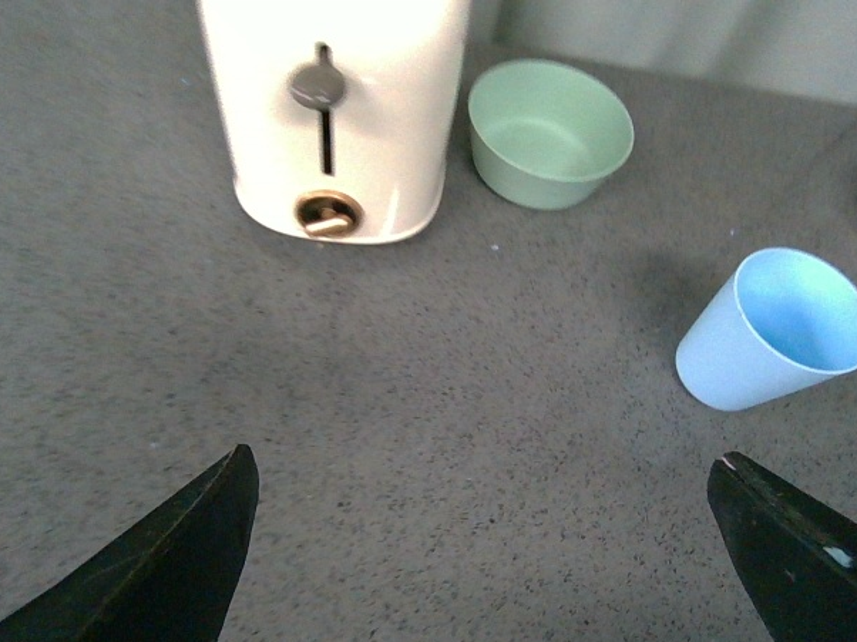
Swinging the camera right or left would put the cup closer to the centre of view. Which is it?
right
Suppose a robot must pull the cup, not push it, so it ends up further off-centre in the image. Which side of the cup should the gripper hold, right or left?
right
